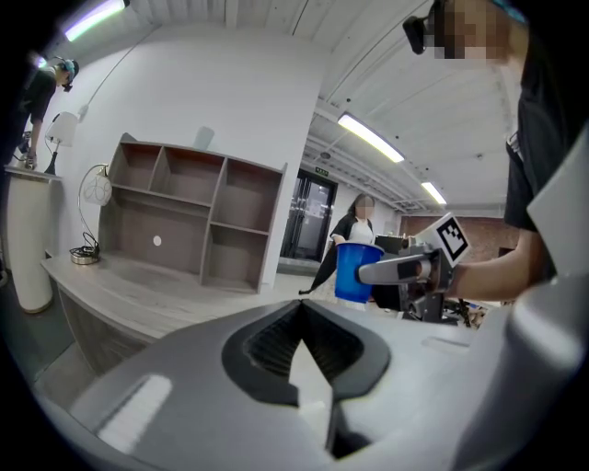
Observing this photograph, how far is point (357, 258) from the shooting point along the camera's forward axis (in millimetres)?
170

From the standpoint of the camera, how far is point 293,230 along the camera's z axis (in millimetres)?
3509

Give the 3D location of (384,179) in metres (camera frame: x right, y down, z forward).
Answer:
(2.234, -1.411, 3.072)

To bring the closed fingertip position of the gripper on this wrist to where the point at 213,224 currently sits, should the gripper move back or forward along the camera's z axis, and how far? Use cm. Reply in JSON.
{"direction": "forward", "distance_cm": 39.6}

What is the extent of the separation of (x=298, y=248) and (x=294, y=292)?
1.49 m

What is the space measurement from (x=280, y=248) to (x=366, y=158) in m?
2.97

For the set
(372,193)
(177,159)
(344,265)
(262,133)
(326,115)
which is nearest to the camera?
(344,265)

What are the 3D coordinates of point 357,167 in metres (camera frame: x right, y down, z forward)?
(1.376, -1.522, 2.820)

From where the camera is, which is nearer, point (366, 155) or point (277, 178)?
point (277, 178)

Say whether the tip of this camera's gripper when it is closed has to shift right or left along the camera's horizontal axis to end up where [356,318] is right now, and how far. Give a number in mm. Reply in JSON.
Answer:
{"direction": "right", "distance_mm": 26}

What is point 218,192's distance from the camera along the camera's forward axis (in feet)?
1.71

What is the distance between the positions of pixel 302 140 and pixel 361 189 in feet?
12.69

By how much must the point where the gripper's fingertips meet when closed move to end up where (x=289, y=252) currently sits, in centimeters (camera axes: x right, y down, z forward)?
(-19.4, 39.9, 342.1)

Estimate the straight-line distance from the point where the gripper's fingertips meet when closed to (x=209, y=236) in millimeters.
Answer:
562

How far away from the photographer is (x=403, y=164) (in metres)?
2.12

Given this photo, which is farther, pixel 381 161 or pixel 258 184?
pixel 381 161

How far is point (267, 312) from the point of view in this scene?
8.2 cm

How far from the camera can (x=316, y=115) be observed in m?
1.77

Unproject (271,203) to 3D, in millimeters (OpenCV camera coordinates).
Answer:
(-127, -161, 696)

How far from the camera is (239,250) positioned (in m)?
0.67

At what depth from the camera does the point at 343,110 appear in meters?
1.55

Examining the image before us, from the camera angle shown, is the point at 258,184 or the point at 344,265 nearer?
the point at 344,265

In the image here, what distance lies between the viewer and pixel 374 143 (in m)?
1.58

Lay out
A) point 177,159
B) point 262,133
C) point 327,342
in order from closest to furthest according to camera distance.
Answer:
point 327,342 → point 177,159 → point 262,133

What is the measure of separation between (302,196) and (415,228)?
13.967ft

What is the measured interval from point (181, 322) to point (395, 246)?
8.507 feet

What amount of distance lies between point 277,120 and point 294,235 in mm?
2951
